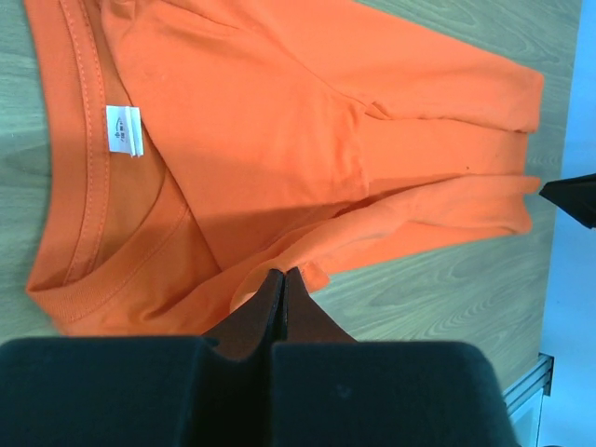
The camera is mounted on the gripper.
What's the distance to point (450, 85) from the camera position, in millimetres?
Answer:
414 mm
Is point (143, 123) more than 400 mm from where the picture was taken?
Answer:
no
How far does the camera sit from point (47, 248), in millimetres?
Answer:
195 mm
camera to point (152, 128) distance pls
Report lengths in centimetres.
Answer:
21.8 cm
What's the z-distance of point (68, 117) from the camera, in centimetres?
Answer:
19.5 cm
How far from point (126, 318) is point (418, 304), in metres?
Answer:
0.333 m
